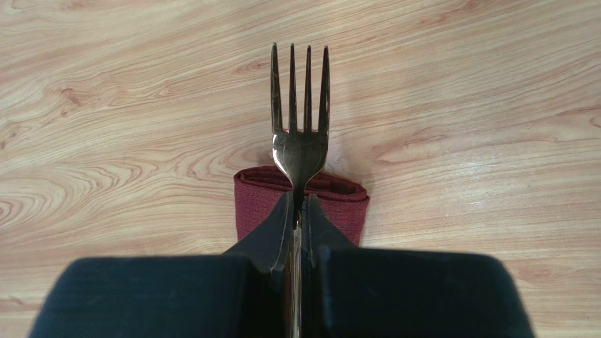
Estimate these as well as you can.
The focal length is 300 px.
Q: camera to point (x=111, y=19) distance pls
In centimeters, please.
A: 25.5 centimeters.
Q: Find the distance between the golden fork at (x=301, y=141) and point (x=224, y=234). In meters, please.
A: Just about 0.165 meters.
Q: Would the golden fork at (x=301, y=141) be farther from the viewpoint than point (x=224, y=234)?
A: no
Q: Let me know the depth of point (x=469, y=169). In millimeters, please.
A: That's 202 millimeters.
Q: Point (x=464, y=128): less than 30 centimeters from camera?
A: yes
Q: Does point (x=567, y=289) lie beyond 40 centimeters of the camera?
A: no
